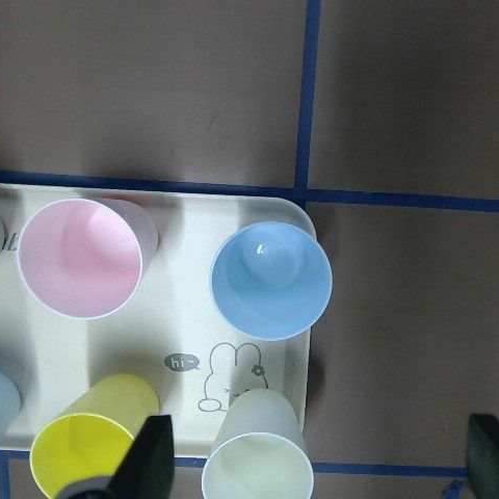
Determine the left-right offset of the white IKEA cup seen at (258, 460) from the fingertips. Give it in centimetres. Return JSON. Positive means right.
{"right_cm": -3.8}

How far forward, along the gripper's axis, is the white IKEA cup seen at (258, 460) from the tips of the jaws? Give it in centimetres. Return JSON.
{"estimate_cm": 22.6}

